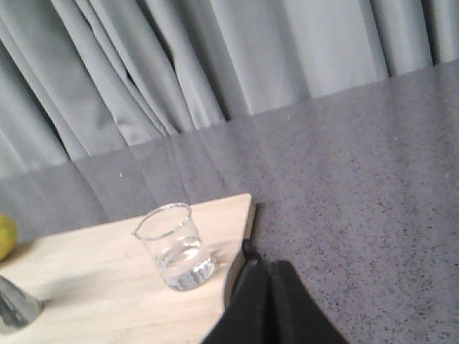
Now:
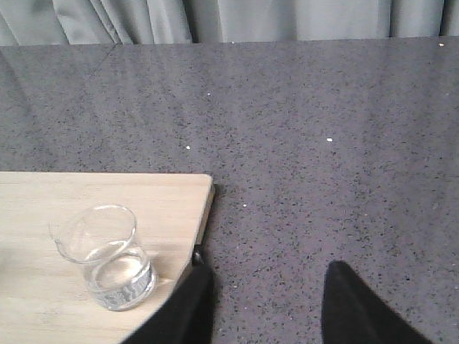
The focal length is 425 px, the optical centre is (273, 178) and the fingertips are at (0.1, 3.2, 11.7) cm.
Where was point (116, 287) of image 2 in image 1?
[186, 270]
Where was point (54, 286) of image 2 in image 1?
[134, 287]
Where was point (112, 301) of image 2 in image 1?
[184, 284]
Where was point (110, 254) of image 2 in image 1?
[178, 247]
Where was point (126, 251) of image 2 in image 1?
[189, 245]
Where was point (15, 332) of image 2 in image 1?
[107, 320]
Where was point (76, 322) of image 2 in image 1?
[154, 304]
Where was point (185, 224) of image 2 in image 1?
[234, 227]
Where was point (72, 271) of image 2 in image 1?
[148, 274]
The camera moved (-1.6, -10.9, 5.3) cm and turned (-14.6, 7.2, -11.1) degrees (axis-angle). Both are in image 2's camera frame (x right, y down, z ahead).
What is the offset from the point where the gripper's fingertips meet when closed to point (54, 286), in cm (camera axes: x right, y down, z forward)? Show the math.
Match in image 1: (134, 287)
Lens distortion: small
With the camera's turn undone = (134, 287) rotated by (14.6, -7.2, 11.1) degrees = (68, 145)
Shift in y = 145 - 286 = -141 px
Pixels from centre = 145 - 178 = -33 px
Depth = (focal length * move down - pixels from centre * move ahead) / shift = (425 * (-10.9) - (-33) * 5.3) / (-141) = (-4632.5 - (-174.9)) / (-141) = -4457.6 / (-141) = 31.6 cm
Right of the camera: about -16.1 cm
Down from the camera: about 8.0 cm
Offset = (right, down, depth) - fingertips = (-16.1, 8.0, 31.6) - (0.1, 3.2, 11.7) = (-16.2, 4.8, 19.9) cm
Between the fingers? no
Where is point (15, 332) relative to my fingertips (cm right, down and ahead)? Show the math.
Match in image 1: (107, 320)
Lens distortion: small
With the camera's turn undone = (107, 320) rotated by (14.6, -7.2, 11.1) degrees = (36, 173)
Shift in y = 173 - 332 = -159 px
Pixels from centre = 173 - 178 = -5 px
Depth = (focal length * move down - pixels from centre * move ahead) / shift = (425 * (-10.9) - (-5) * 5.3) / (-159) = (-4632.5 - (-26.5)) / (-159) = -4606 / (-159) = 29.0 cm
Right of the camera: about -17.4 cm
Down from the camera: about 10.4 cm
Offset = (right, down, depth) - fingertips = (-17.4, 10.4, 29.0) - (0.1, 3.2, 11.7) = (-17.5, 7.2, 17.3) cm
Between the fingers? no
